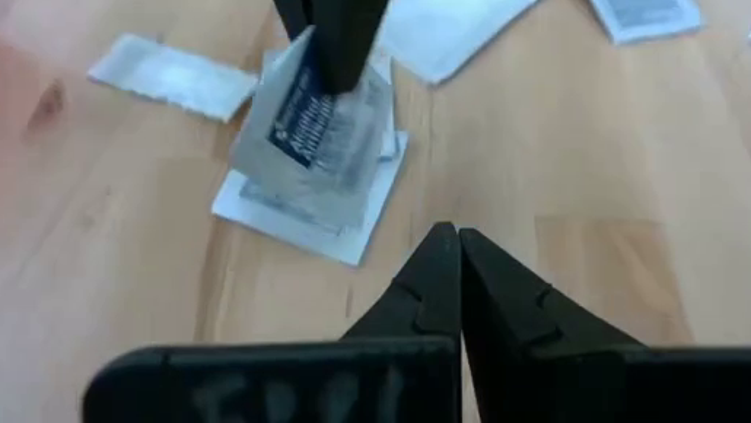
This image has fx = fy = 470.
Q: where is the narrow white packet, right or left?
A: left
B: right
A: A
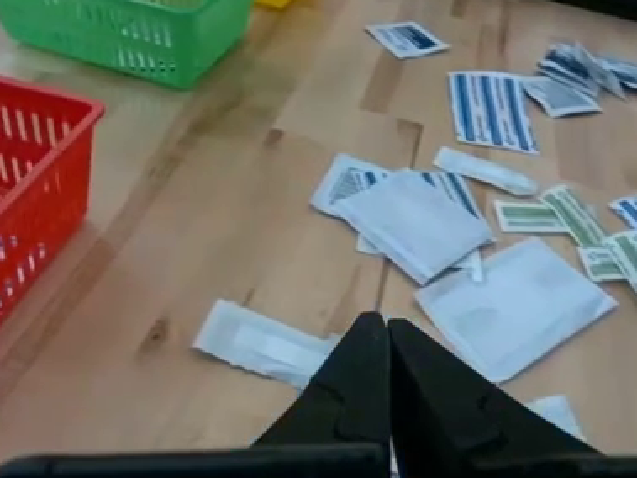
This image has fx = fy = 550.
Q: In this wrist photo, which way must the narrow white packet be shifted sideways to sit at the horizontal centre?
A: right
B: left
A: B
